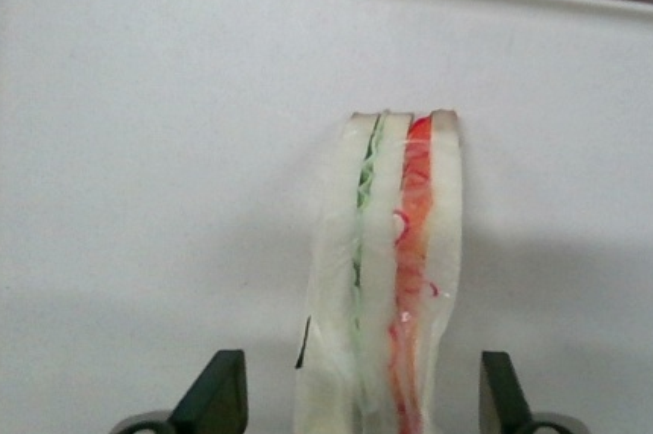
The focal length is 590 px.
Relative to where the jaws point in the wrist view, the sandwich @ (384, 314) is 0.3 inches up.
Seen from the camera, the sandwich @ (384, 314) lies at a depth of 7.3 inches.
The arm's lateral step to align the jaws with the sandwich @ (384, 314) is 0.2 inches right.
